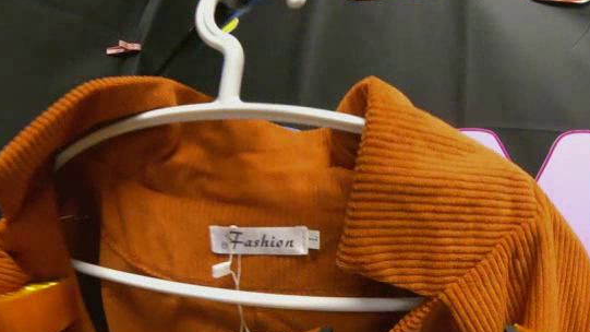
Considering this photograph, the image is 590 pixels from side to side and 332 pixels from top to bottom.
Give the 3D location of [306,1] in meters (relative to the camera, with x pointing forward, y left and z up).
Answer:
(0.750, 0.002, 0.436)

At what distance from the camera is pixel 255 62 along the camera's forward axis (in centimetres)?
77.9

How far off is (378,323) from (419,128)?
109 mm

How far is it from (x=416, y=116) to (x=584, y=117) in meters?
0.568

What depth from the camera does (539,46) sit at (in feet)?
1.688

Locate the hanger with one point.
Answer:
[218, 105]

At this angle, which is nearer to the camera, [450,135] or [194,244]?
[450,135]

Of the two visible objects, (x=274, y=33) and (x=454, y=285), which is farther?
(x=274, y=33)

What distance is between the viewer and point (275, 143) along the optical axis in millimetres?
188

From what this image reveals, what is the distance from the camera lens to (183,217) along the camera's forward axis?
0.180 m

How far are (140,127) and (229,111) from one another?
53mm

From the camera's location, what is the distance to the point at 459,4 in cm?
59.9

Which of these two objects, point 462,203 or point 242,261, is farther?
point 242,261

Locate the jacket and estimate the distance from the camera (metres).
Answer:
(458, 215), 0.119 metres

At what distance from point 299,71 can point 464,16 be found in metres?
0.368

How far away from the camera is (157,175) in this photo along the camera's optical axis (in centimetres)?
18.4

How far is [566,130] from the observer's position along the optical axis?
47.4cm

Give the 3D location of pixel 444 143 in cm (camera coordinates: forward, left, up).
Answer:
(13.0, -5.9, 1.1)

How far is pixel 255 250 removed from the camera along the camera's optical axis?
171mm
